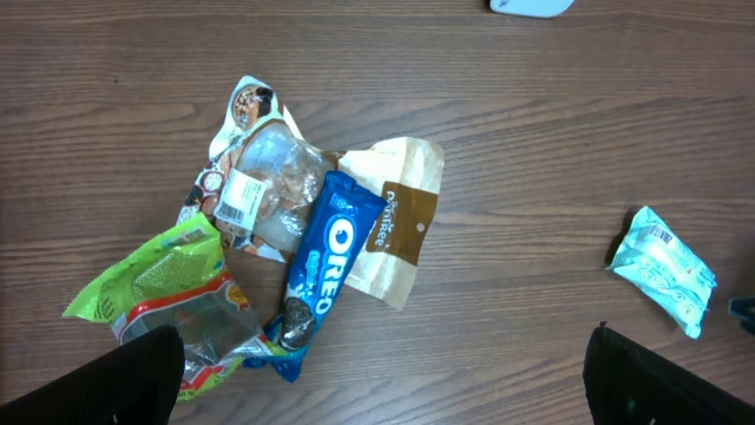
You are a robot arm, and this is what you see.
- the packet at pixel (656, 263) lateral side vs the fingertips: right
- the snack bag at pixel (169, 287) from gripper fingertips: 274 millimeters
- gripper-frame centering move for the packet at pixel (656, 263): right: 292 millimeters, then down: 151 millimeters
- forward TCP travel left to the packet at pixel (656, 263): 266 millimeters
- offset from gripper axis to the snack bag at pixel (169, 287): left: 170 millimeters, then down: 118 millimeters
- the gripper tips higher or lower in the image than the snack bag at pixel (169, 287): lower
